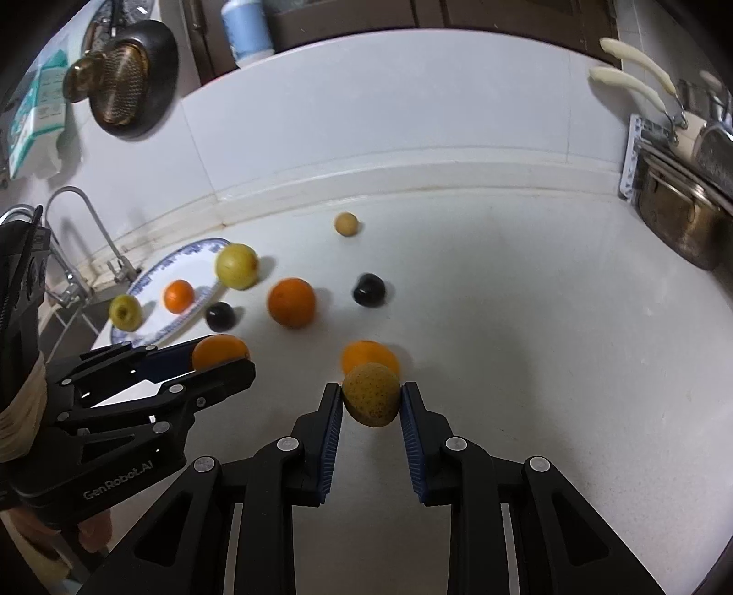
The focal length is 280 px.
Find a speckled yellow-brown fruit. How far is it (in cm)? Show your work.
Pixel: (370, 389)
Edges: (343, 395), (400, 395)
Size in pixels = 400 - 343 = 57 px
Physical size ~ 2.3 cm
Distance from the camera = focal length * physical size / size in pixels = 280 * 2.3 / 57 = 11.3 cm
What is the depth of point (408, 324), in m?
0.214
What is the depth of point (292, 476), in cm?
6.6
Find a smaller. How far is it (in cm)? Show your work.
Pixel: (370, 290)
Edges: (356, 284), (385, 298)
Size in pixels = sqrt((385 - 356)**2 + (298 - 284)**2) = 32 px
Physical size ~ 2.4 cm
Distance from the camera = focal length * physical size / size in pixels = 280 * 2.4 / 32 = 21.0 cm
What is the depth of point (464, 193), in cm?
35.5
